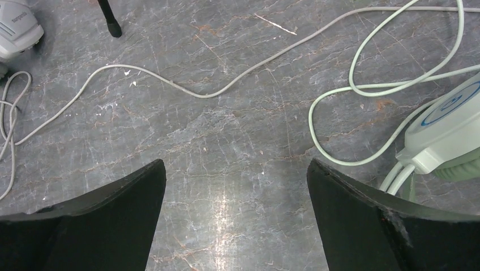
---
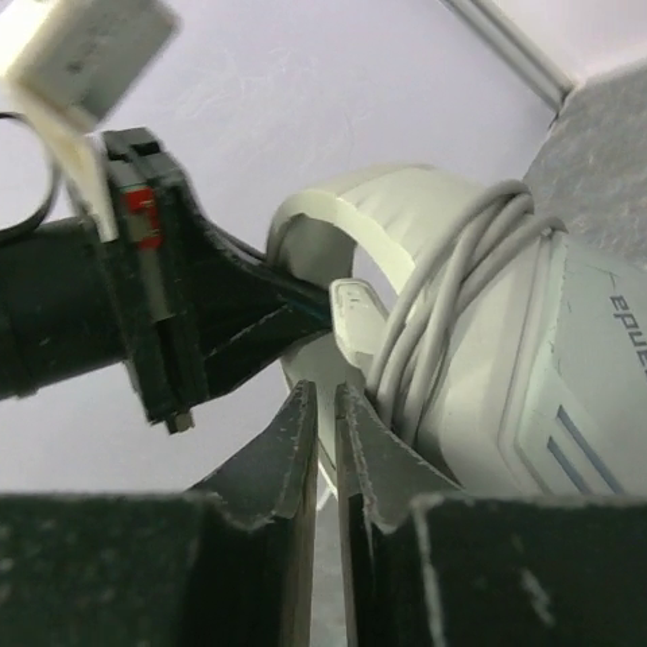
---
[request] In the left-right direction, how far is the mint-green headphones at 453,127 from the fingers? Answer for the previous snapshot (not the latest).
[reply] 0.152 meters right, roughly.
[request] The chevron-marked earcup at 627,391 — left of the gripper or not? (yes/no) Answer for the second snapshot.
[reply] no
